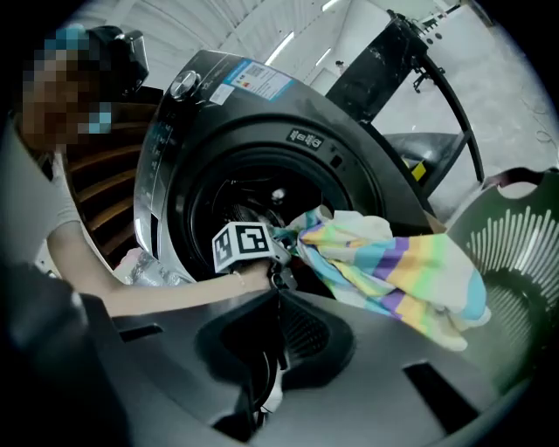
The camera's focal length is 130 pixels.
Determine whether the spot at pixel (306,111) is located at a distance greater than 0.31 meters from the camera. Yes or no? no
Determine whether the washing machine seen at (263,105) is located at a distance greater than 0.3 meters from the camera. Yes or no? no
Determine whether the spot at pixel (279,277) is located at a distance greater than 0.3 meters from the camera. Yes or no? no
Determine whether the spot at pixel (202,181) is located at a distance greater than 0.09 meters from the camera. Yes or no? yes
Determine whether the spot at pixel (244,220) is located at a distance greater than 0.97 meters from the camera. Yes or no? no
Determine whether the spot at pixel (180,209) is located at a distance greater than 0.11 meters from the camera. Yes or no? yes
